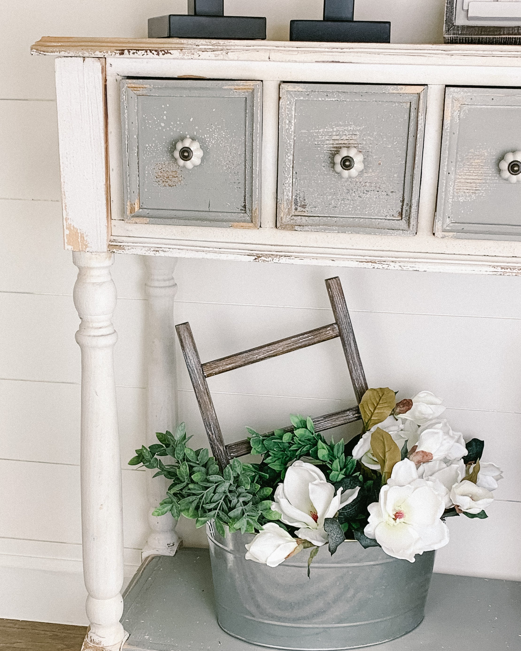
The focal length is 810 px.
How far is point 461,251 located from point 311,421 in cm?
39

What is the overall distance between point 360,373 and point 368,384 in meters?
0.10

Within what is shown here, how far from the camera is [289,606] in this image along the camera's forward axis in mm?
1142

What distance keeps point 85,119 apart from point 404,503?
24.5 inches

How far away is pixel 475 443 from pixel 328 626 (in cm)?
36

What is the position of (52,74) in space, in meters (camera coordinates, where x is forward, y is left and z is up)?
(1.31, 0.33, 0.40)

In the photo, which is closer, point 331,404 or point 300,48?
point 300,48

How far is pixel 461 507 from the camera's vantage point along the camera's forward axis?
43.6 inches

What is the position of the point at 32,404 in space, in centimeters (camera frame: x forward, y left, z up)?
(145, 41, -14)

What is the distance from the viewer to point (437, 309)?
4.26 ft

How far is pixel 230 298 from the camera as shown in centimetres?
135

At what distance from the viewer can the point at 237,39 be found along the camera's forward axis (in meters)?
0.98

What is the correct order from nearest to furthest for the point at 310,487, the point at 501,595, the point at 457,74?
the point at 457,74
the point at 310,487
the point at 501,595

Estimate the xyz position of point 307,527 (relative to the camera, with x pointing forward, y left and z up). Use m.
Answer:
(1.08, -0.06, -0.27)

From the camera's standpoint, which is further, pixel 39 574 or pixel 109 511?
pixel 39 574

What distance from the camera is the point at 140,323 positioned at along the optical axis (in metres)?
1.39

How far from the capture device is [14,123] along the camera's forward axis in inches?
52.8

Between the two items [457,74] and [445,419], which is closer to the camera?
[457,74]

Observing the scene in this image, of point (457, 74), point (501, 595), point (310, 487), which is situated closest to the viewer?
point (457, 74)

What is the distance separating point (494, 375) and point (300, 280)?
0.35 meters

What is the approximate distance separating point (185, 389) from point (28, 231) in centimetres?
38

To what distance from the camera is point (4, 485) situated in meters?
1.49

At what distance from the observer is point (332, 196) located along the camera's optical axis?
948 millimetres
